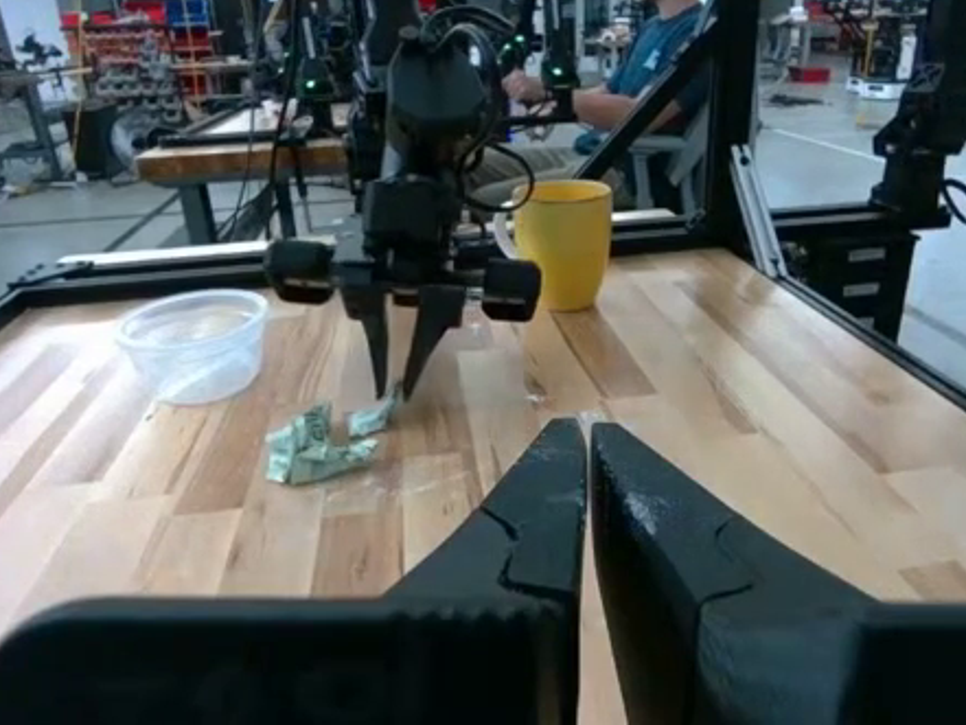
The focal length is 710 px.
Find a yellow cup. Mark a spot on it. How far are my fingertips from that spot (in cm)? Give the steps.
Where the fingertips would meet: pixel (595, 462), depth ≈ 11.0 cm
Yellow cup: pixel (564, 217), depth ≈ 59.2 cm
Forward = object depth - fingertip depth = 59.2 - 11.0 = 48.2 cm
Right of the fingertips ≈ 1.9 cm
Down from the fingertips ≈ -11.9 cm
Straight-line distance = sqrt(forward^2 + right^2 + down^2) = sqrt(48.2^2 + 1.9^2 + (-11.9)^2) = 49.7 cm
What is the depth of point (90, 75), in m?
4.10
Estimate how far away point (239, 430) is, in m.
0.47
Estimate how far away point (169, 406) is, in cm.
50.3
